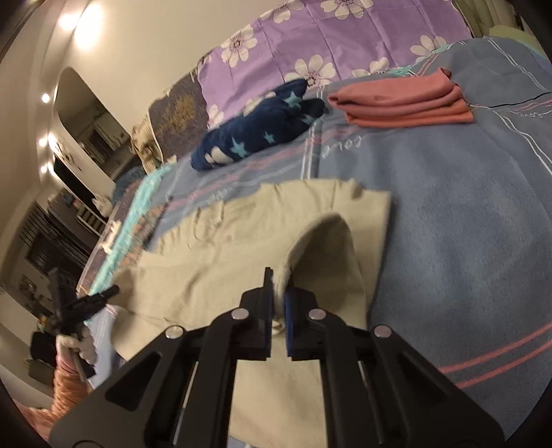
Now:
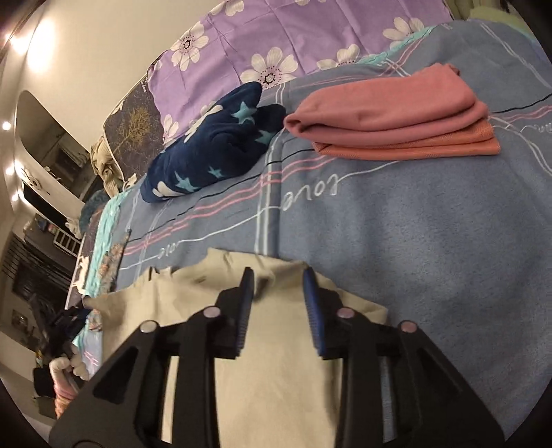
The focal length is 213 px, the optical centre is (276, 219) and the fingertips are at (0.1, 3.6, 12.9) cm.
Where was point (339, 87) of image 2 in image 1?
[365, 83]
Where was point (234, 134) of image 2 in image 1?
[286, 112]
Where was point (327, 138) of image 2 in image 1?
[354, 110]
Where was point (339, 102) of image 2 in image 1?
[364, 90]
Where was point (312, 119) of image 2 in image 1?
[345, 97]
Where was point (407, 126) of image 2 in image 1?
[406, 104]
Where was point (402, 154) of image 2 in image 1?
[404, 123]
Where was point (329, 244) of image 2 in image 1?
[353, 173]
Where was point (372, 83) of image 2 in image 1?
[388, 81]
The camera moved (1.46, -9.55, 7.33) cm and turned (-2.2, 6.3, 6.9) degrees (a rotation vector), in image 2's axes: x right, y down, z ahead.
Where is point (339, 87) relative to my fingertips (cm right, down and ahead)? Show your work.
Same point in image 1: (365, 83)
Lens distortion: too large to triangulate
Depth: about 20.0 cm
Right of the camera: about 7.2 cm
Down from the camera: about -15.1 cm
Offset = (right, down, depth) - fingertips = (7.2, -15.1, 20.0) - (0.1, 3.6, 12.9) = (7.1, -18.7, 7.1) cm
Would closing now pinch that exact spot? no
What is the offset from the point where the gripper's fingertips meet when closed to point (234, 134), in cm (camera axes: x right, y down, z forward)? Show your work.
Same point in image 1: (286, 112)
Lens distortion: too large to triangulate
Depth: about 29.3 cm
Right of the camera: about -6.1 cm
Down from the camera: about -12.6 cm
Offset = (right, down, depth) - fingertips = (-6.1, -12.6, 29.3) - (0.1, 3.6, 12.9) = (-6.2, -16.2, 16.4) cm
Would closing now pinch that exact spot? no
